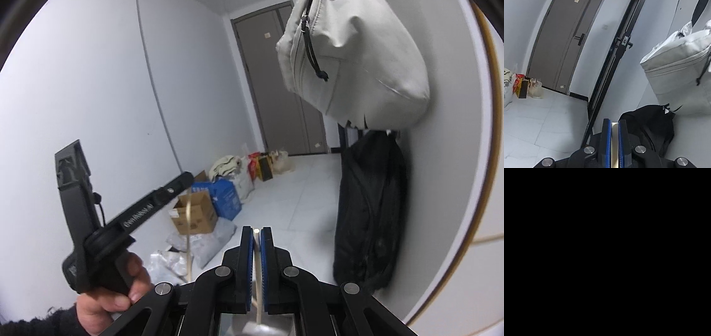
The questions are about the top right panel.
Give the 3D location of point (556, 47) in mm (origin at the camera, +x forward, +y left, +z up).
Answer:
(2091, 849, 625)

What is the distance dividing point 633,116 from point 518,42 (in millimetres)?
1806

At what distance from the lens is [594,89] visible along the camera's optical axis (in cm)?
221.9

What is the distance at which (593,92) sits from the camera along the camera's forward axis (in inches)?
88.08

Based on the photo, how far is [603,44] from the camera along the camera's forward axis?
7.258ft

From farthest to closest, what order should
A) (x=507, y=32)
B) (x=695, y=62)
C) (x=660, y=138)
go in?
1. (x=507, y=32)
2. (x=660, y=138)
3. (x=695, y=62)

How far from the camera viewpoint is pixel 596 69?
7.538 feet

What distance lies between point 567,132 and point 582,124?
29.1 centimetres

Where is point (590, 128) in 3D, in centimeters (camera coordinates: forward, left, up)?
(92.3, 12.2, -31.3)

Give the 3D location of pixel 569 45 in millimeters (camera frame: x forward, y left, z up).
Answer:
(2133, 629, 639)

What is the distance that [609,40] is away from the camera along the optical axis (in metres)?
2.210

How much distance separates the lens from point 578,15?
203.0 cm

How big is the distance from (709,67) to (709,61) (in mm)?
19

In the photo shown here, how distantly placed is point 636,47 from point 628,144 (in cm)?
101.2

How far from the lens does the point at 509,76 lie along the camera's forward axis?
102.8 cm

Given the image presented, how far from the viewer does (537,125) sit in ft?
3.843

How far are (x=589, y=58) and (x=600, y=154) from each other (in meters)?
2.234

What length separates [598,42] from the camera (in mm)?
2194

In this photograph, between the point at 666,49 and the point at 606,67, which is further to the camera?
the point at 606,67

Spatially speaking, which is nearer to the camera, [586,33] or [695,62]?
[695,62]

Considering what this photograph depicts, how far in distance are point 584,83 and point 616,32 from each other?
3.353ft

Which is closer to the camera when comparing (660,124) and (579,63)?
(660,124)

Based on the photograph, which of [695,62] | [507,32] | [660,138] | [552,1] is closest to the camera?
[695,62]
